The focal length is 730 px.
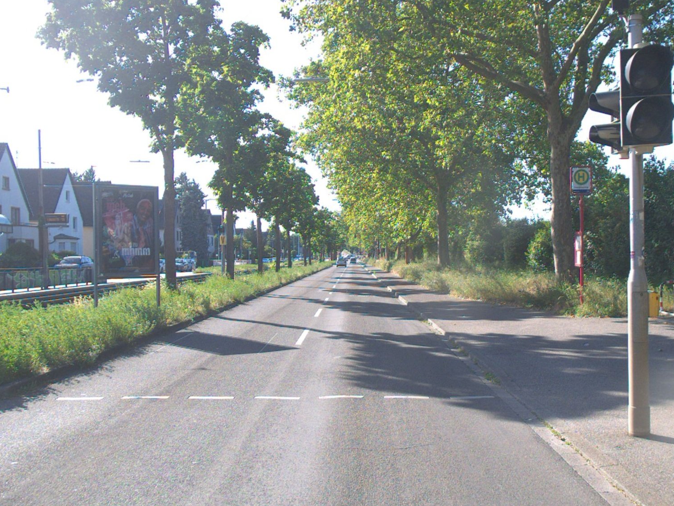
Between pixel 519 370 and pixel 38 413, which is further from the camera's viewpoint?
pixel 519 370

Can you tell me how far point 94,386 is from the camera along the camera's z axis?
8744 millimetres

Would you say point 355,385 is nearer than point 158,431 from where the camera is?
No

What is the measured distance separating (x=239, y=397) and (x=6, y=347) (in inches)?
118

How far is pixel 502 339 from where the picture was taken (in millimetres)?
12425

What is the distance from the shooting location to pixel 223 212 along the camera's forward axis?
99.5 ft

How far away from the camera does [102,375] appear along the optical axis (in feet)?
31.4

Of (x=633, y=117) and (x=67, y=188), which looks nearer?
(x=633, y=117)

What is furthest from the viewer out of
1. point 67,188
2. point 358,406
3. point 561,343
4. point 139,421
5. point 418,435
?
point 67,188

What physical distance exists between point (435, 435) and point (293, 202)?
45338mm

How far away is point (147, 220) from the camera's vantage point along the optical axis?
16.5 metres

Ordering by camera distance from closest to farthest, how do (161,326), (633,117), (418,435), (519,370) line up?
1. (633,117)
2. (418,435)
3. (519,370)
4. (161,326)

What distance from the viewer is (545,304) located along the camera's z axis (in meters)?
18.3

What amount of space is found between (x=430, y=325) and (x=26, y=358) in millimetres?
9543

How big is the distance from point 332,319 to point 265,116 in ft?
47.9

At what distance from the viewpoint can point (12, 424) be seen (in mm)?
6833

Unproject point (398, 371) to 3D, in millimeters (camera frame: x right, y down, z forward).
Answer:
(819, 1499, 9590)

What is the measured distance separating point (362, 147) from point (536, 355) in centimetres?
2357

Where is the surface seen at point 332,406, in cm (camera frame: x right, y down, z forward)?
(-5, 148, 737)

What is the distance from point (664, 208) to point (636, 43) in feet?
66.4

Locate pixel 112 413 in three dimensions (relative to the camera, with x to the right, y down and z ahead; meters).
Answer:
(-2.21, 1.51, 7.25)

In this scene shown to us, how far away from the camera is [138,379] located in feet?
30.0

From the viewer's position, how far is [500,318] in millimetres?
16110
